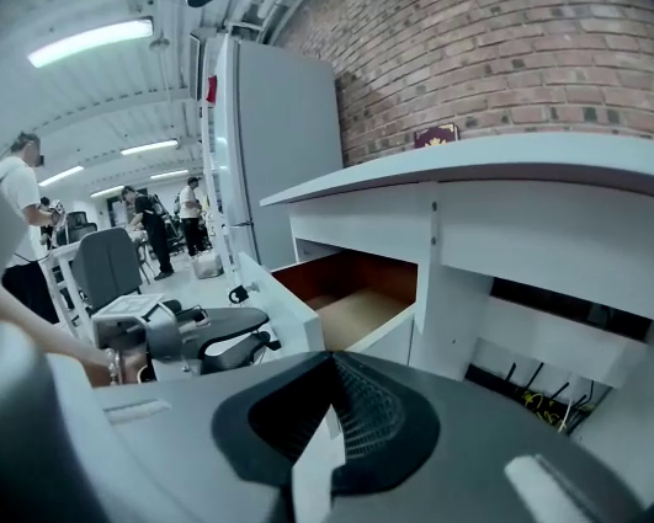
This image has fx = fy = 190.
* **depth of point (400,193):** 0.17 m
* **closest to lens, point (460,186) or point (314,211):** point (460,186)
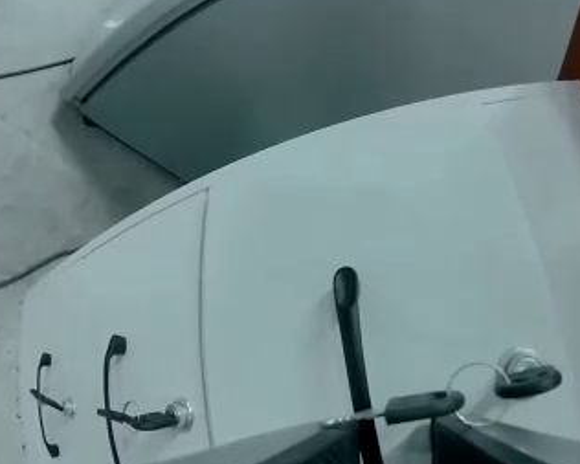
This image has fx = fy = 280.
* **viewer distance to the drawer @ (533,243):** 0.09 m
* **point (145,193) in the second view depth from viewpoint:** 0.68 m
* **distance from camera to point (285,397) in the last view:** 0.12 m
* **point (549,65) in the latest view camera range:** 0.37 m
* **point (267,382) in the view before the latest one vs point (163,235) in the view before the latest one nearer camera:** point (267,382) in the view before the latest one
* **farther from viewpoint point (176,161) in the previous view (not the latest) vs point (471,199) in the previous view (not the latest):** point (176,161) in the previous view (not the latest)
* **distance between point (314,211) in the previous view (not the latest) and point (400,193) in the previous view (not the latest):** 0.17 m
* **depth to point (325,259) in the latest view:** 0.14 m
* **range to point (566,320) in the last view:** 0.07 m
